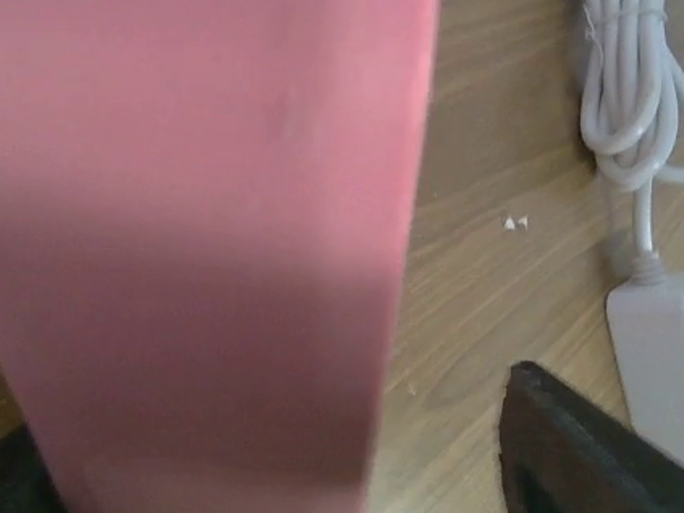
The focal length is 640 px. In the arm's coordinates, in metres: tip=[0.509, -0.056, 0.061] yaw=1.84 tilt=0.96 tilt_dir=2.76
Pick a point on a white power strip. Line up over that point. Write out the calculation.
White power strip: at (681, 373)
Going straight down, the gripper lands at: (169, 391)
Gap right in the image: about 0.206 m
Gap up in the image: about -0.003 m
Image right, in the arm's axes = (cos(yaw), sin(yaw)) = (cos(1.84), sin(1.84)) = (-0.266, 0.964)
Image up, in the arm's axes = (-sin(yaw), cos(yaw)) = (-0.964, -0.266)
Move = gap right * image right + gap up * image up = 0.206 * (-0.266, 0.964) + (-0.003) * (-0.964, -0.266) = (-0.052, 0.199) m
Target = tip + move = (0.509, -0.056) + (-0.052, 0.199) = (0.457, 0.143) m
Length of the move = sqrt((-0.052)^2 + 0.199^2) = 0.206 m
Lined up before the move (within 0.02 m)? 0.206 >= 0.02, so no
